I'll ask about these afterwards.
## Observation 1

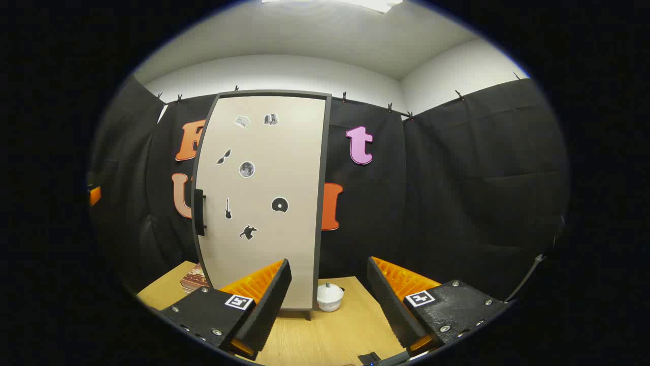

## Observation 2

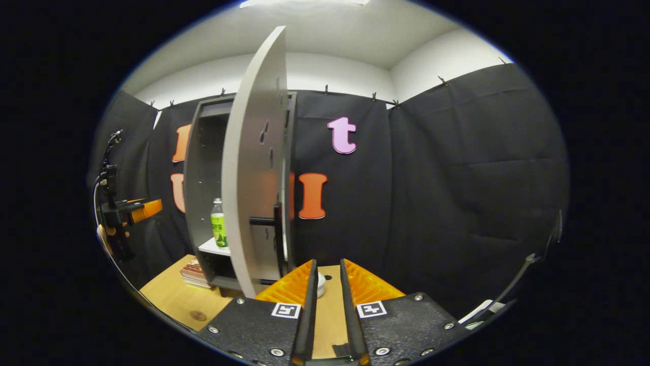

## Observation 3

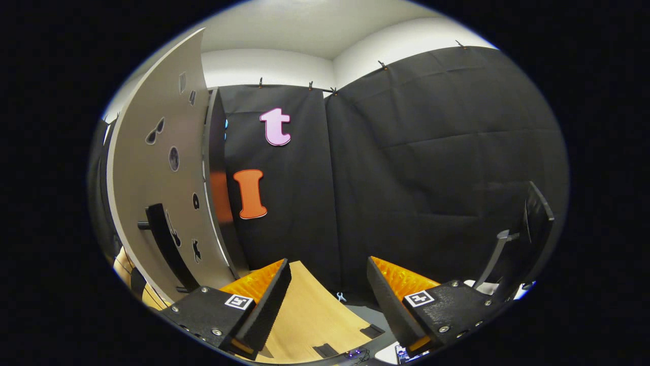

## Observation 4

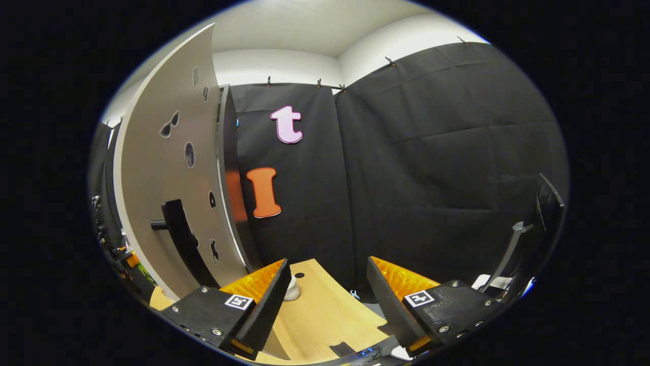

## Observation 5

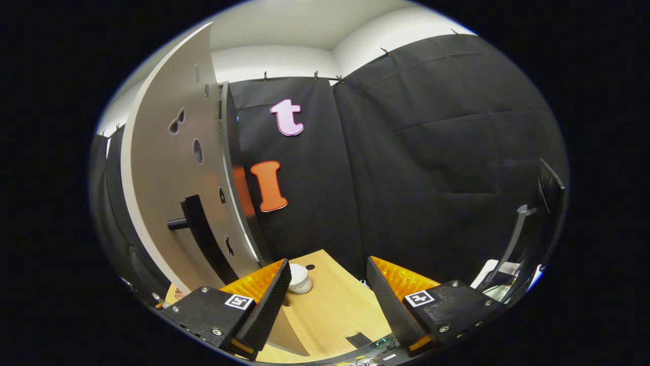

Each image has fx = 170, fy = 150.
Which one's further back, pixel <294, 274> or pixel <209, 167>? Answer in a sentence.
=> Pixel <294, 274> lies farther out.
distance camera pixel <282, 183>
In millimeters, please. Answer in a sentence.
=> I'd estimate 968 mm.
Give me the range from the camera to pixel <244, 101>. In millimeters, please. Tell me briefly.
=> About 839 mm from the camera.
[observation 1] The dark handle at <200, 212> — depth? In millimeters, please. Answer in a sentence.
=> It's 360 mm away.
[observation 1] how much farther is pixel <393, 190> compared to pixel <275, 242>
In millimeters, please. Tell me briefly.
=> Approximately 669 mm.
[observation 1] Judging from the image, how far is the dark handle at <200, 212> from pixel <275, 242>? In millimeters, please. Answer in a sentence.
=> That's roughly 249 mm.
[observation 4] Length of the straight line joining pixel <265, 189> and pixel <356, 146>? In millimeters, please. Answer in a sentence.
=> I get 689 mm.
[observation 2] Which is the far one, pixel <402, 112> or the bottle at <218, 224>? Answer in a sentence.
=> Pixel <402, 112> is deeper.
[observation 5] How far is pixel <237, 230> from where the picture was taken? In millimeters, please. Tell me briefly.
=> Roughly 358 mm from the viewpoint.
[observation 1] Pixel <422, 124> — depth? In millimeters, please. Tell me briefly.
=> About 1044 mm.
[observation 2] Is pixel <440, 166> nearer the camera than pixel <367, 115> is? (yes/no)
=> Yes.
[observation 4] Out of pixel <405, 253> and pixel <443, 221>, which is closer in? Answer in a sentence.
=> Pixel <443, 221> is the nearer one.
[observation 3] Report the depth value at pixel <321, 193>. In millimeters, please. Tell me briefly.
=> Roughly 1125 mm from the viewpoint.
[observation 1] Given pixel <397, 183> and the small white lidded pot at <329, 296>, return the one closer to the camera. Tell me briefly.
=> Looks like the small white lidded pot at <329, 296>.
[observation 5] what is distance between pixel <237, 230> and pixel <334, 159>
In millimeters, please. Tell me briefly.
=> Around 874 mm, point to point.
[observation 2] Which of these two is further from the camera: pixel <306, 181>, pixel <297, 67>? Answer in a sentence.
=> That would be pixel <297, 67>.
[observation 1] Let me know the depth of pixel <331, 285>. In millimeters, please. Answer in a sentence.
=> It's roughly 588 mm from the lens.
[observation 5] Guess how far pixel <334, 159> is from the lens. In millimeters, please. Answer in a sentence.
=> I'd say 1109 mm.
